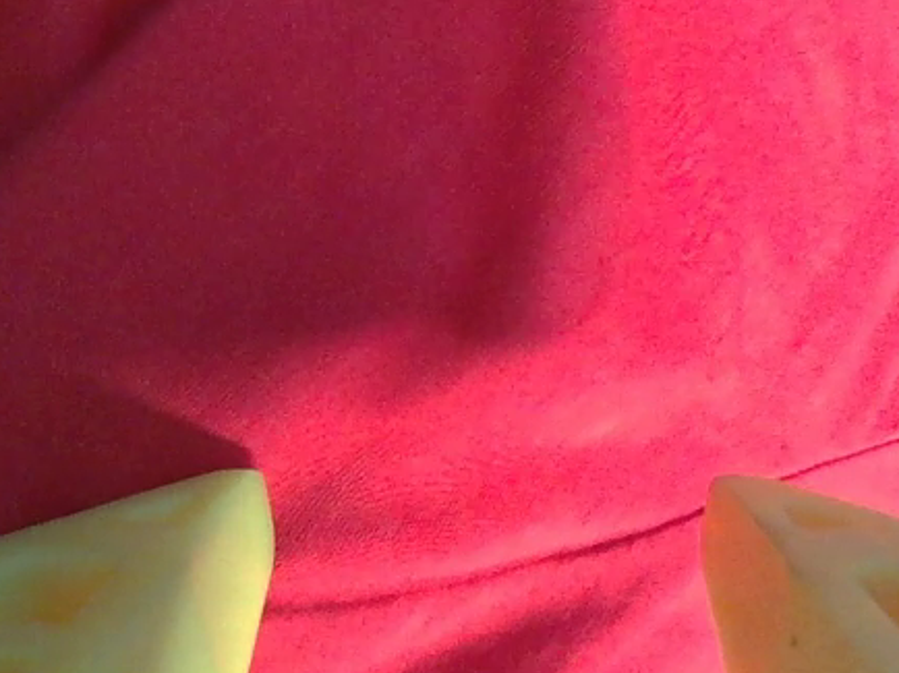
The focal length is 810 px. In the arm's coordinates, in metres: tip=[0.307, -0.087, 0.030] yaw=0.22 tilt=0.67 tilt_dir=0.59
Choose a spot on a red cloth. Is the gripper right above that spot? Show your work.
Red cloth: pixel (489, 131)
Going straight down, the gripper lands at: (428, 468)
Error right in the picture ≈ 0.011 m
Error up in the picture ≈ 0.042 m
Picture right, in the arm's axes = (cos(yaw), sin(yaw)) = (cos(0.22), sin(0.22)) = (0.976, 0.218)
Picture up, in the arm's axes = (-sin(yaw), cos(yaw)) = (-0.218, 0.976)
Move = error right × picture right + error up × picture up = 0.011 × (0.976, 0.218) + 0.042 × (-0.218, 0.976) = (0.002, 0.043) m
Target = tip + move = (0.307, -0.087) + (0.002, 0.043) = (0.309, -0.044) m
Length of the move = √(0.002² + 0.043²) = 0.043 m
Lined up (within 0.02 m)? 0.043 ≥ 0.02, so no
